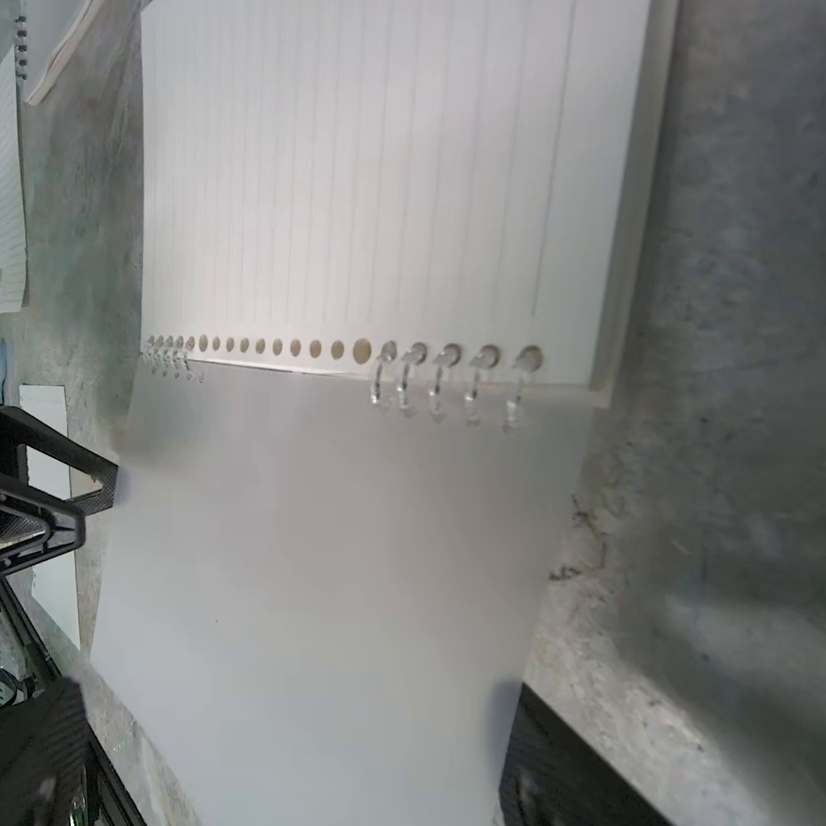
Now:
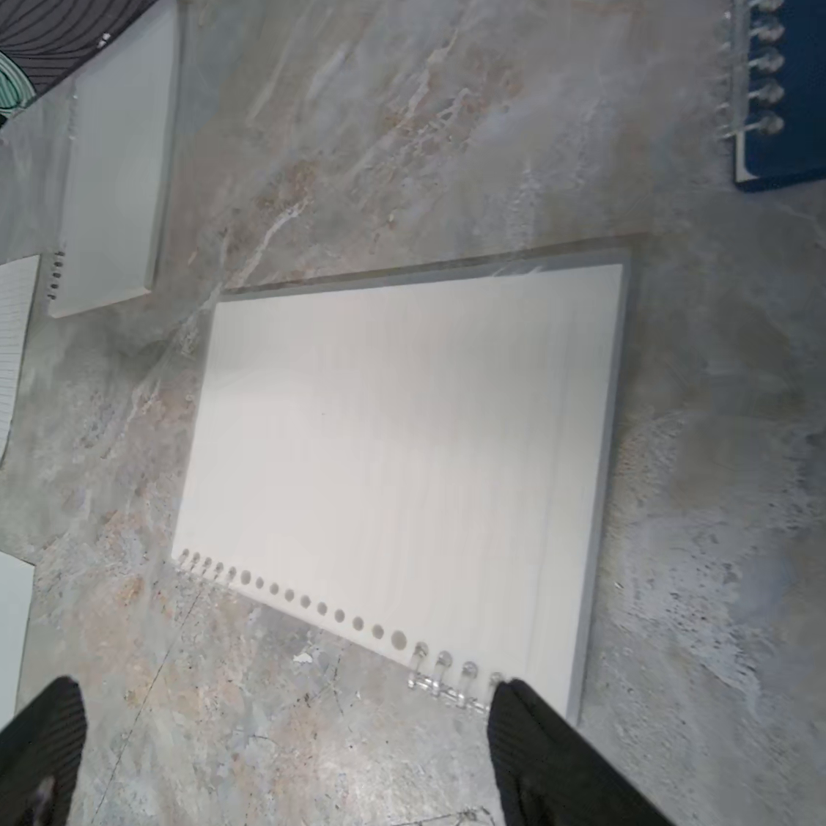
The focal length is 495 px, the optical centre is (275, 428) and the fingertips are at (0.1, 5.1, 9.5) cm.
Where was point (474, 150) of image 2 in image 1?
out of view
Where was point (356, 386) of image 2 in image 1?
out of view
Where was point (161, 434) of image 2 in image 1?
[135, 175]
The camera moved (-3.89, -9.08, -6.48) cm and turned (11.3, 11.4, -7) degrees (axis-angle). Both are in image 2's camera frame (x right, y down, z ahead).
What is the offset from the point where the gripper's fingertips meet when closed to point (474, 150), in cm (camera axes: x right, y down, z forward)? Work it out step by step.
In image 1: out of view, so can't triangulate
Depth ≈ 22.2 cm
Right of the camera ≈ 8.9 cm
Down from the camera ≈ -11.6 cm
From the fingertips = (right, down, depth) - fingertips = (8.9, -11.6, 22.2) - (0.1, 5.1, 9.5) = (8.8, -16.7, 12.7) cm
If I closed now, would that point be between the fingertips? no
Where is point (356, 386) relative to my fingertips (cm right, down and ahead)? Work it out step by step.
In image 1: out of view, so can't triangulate
Depth ≈ 24.3 cm
Right of the camera ≈ 4.0 cm
Down from the camera ≈ -1.9 cm
From the fingertips = (right, down, depth) - fingertips = (4.0, -1.9, 24.3) - (0.1, 5.1, 9.5) = (3.9, -7.0, 14.8) cm
If I closed now, would that point be between the fingertips? no
